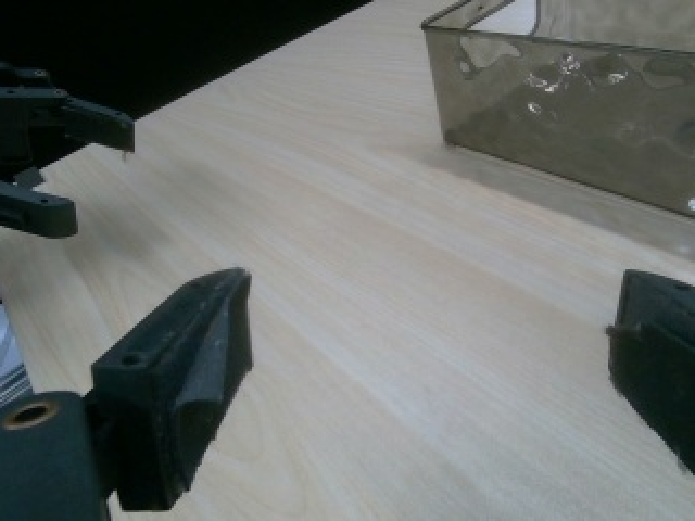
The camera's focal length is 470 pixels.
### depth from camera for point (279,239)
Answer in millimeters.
I'd say 287 millimeters.

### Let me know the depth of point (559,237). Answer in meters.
0.223 meters from the camera.

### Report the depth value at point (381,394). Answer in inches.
7.5 inches or so.

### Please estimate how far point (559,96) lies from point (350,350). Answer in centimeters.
Around 15.6 centimeters.

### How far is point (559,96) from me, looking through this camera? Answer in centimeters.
Looks like 22.0 centimeters.

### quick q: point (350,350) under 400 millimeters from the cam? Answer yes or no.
Yes.

